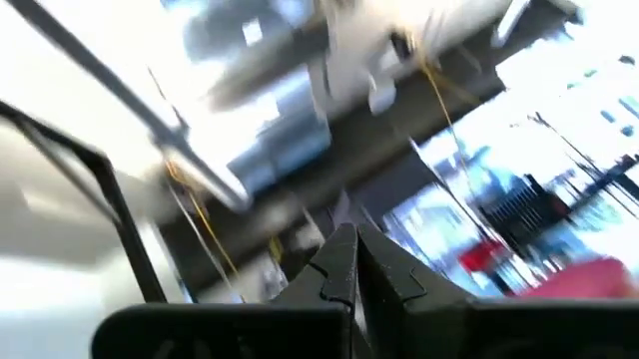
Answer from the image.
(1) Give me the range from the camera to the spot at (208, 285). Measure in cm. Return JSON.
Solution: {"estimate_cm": 373.1}
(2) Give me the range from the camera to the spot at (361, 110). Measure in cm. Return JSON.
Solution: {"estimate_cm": 368.4}
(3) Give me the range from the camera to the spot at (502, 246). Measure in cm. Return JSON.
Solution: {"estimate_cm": 261.2}
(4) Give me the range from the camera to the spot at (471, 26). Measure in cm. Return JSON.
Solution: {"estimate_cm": 345.8}
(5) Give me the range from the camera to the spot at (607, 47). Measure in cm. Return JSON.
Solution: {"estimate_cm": 287.5}
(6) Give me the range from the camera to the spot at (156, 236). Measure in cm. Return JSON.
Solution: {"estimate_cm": 399.9}
